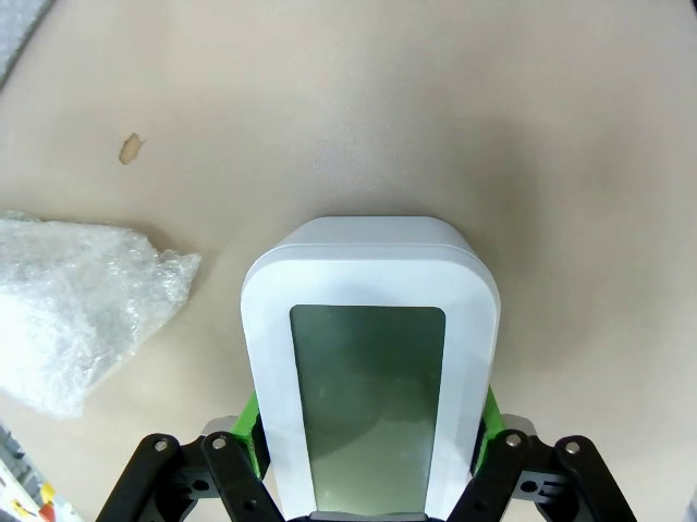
Give an estimate of the distance between the point at (671, 323) and the clock at (370, 326). I need it in cm. Round it. Leave out the unit. Answer: 14
whats closer to the camera the point at (78, 471) or the clock at (370, 326) Answer: clock at (370, 326)
Estimate how far the point at (655, 111) lies from the point at (618, 386) in the physical scene. I need it in cm. Round it. Leave out the unit. Answer: 12
Which one is more in the foreground, the point at (671, 323) or the point at (655, 111)? Answer: point at (655, 111)
Note to self: check how much farther the point at (538, 52) is from the camera than the point at (597, 472). I need it in cm. Round it. Leave out the unit. Answer: 3
Give me the depth of the point at (618, 386). I need it in cm. Round it. Leave out the unit. Answer: 14
